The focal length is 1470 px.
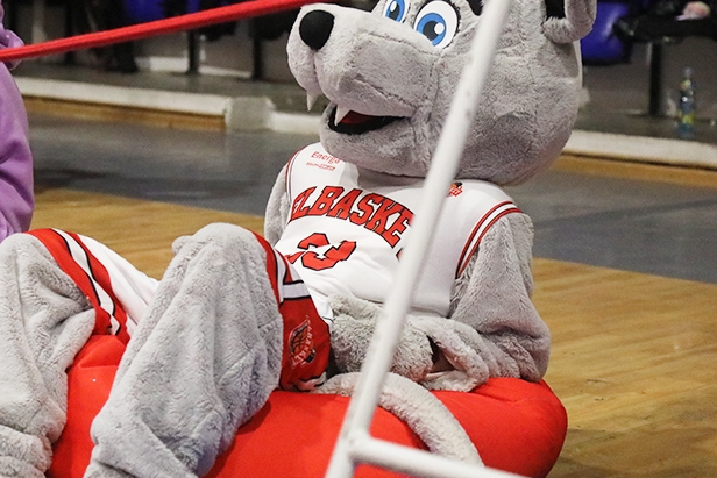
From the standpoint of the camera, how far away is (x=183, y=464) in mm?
1870

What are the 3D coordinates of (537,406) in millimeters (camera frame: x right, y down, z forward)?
(270, 254, 2239)

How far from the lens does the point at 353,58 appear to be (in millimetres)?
2139

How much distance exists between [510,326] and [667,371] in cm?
96

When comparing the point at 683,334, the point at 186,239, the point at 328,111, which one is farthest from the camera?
the point at 683,334

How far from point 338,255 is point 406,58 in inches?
12.4

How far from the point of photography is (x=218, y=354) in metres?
1.91

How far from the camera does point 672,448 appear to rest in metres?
2.59

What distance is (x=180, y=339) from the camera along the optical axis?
187 centimetres

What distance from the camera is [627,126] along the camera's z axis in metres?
6.39

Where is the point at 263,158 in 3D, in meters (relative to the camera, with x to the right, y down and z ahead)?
(-0.41, -0.34, 6.25)

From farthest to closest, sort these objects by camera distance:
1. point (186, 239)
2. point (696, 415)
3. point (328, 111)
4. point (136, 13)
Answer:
point (136, 13), point (696, 415), point (328, 111), point (186, 239)

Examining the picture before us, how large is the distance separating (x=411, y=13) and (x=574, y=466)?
0.81m

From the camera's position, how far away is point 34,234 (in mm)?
2167

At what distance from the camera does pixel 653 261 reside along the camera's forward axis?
4.27 metres

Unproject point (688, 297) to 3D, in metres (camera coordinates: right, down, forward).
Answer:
(0.85, 0.15, 3.79)

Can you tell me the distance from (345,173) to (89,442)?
63cm

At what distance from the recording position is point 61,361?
2.07 m

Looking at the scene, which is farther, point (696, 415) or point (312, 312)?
point (696, 415)

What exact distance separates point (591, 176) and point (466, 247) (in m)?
3.83

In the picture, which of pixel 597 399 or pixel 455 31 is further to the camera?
pixel 597 399

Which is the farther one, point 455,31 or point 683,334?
point 683,334

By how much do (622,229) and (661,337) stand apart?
55.3 inches
